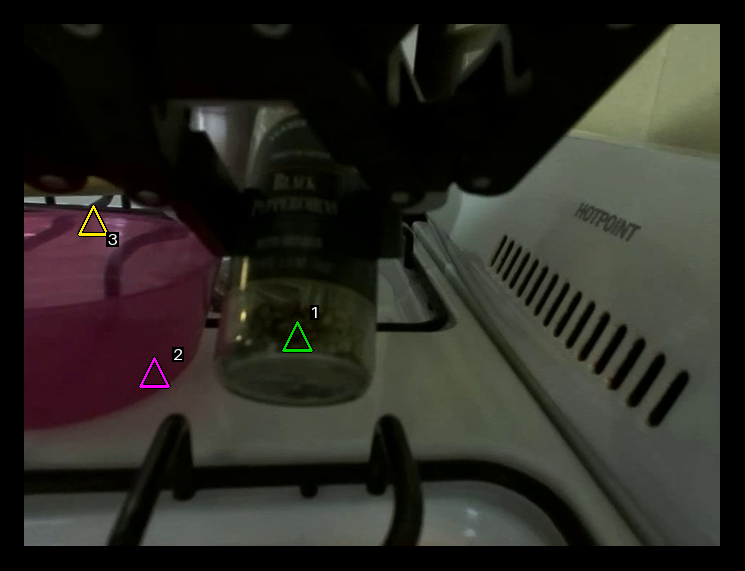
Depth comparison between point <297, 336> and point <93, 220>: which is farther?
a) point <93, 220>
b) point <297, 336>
a
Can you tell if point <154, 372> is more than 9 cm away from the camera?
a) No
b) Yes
b
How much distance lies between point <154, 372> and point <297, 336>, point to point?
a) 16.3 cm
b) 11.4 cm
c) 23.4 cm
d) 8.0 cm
d
